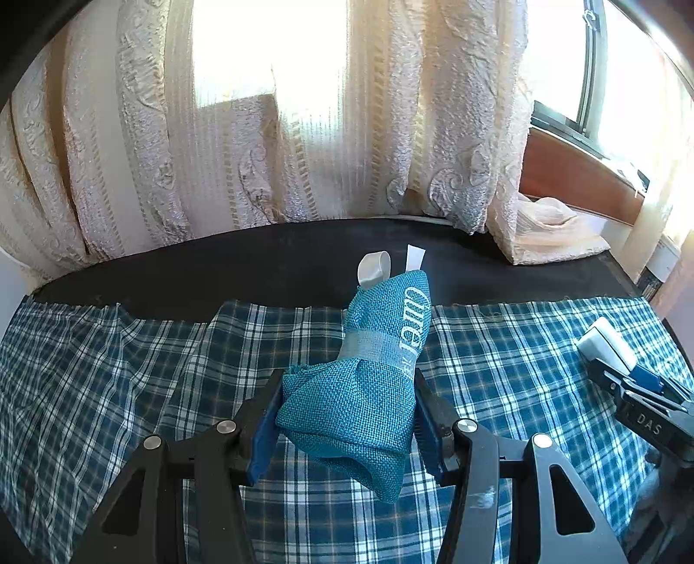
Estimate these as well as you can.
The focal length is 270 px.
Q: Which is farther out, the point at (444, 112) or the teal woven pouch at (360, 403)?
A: the point at (444, 112)
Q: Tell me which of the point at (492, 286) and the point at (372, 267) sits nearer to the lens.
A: the point at (372, 267)
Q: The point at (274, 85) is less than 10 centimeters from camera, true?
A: no
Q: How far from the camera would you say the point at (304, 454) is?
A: 14.2 centimeters
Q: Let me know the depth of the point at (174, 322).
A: 20.7 centimeters
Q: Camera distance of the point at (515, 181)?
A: 20.4 centimeters
